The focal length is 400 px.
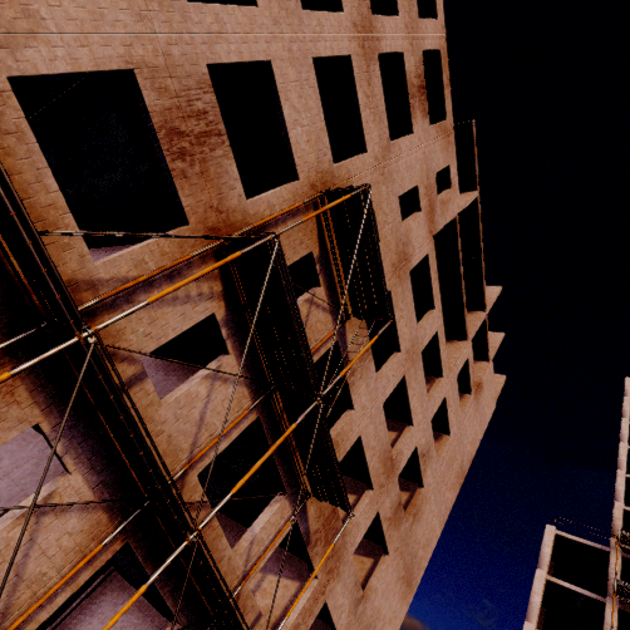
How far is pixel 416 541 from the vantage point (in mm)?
19887

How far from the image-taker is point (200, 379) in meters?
8.80

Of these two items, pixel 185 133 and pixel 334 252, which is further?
pixel 334 252

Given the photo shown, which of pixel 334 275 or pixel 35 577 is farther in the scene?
pixel 334 275

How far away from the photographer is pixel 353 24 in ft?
42.1

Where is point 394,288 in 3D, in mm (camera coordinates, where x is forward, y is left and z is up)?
(16266, -3122, 1069)

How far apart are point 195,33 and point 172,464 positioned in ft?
29.5

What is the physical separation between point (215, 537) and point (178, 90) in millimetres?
9953

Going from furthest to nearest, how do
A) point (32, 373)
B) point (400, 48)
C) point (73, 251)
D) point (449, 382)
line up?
1. point (449, 382)
2. point (400, 48)
3. point (73, 251)
4. point (32, 373)

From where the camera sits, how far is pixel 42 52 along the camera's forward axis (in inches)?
238

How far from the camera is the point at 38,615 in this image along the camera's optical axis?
6.35 metres

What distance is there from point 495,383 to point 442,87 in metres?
23.1

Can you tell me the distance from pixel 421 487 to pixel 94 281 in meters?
18.8

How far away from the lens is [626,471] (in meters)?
43.8

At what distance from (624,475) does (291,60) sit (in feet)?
154

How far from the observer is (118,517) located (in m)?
7.41

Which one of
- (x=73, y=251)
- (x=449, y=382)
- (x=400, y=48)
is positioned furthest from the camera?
(x=449, y=382)

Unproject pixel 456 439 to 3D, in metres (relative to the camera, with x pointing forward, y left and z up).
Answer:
(23.94, -8.19, -7.32)

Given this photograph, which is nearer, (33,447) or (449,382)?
(33,447)

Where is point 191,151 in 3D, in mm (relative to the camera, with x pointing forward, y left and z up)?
(8301, 2599, 3414)

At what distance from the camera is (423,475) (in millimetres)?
20126

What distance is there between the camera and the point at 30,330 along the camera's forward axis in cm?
588

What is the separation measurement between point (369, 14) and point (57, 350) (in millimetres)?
14385
